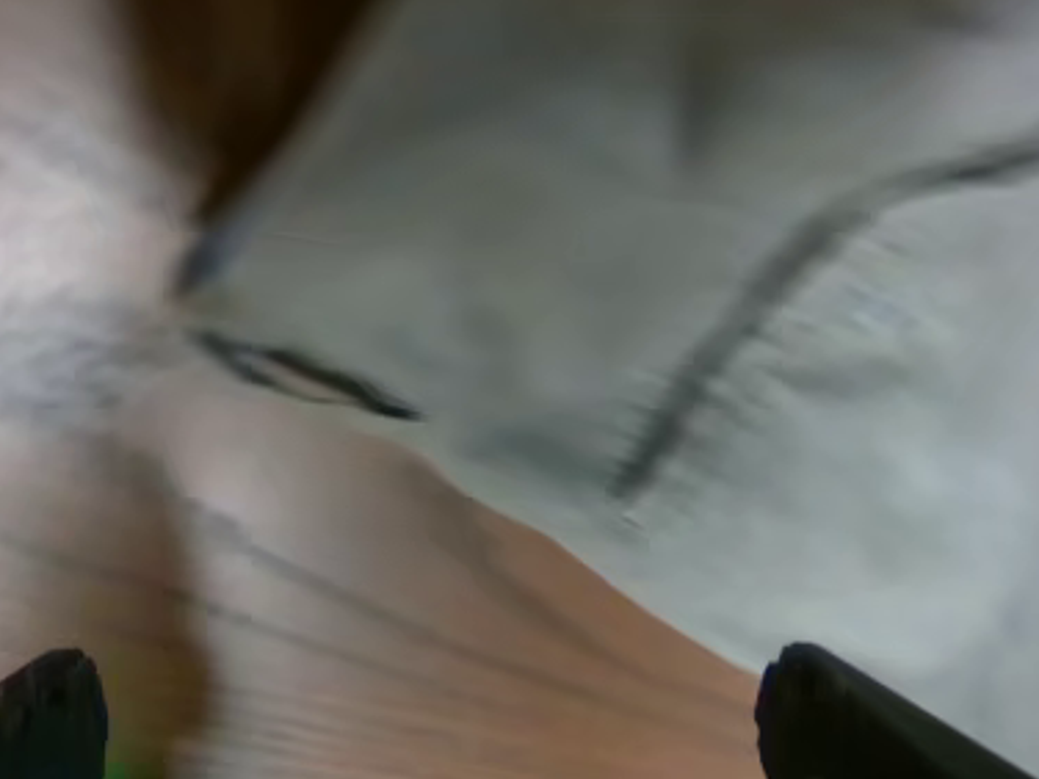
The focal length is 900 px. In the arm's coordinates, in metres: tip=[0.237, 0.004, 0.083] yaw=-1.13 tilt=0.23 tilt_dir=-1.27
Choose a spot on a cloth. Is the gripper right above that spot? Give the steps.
Cloth: at (780, 197)
Where the gripper would land: (322, 322)
Error right in the image ≈ 0.096 m
Error up in the image ≈ 0.021 m
Image right, in the arm's axes = (cos(yaw), sin(yaw)) = (cos(-1.13), sin(-1.13)) = (0.427, -0.904)
Image up, in the arm's axes = (-sin(yaw), cos(yaw)) = (0.904, 0.427)
Move = error right * image right + error up * image up = 0.096 * (0.427, -0.904) + 0.021 * (0.904, 0.427) = (0.060, -0.078) m
Target = tip + move = (0.237, 0.004) + (0.060, -0.078) = (0.297, -0.074) m
Distance to move = sqrt(0.060^2 + (-0.078)^2) = 0.098 m
Lined up (within 0.02 m)? 0.098 >= 0.02, so no
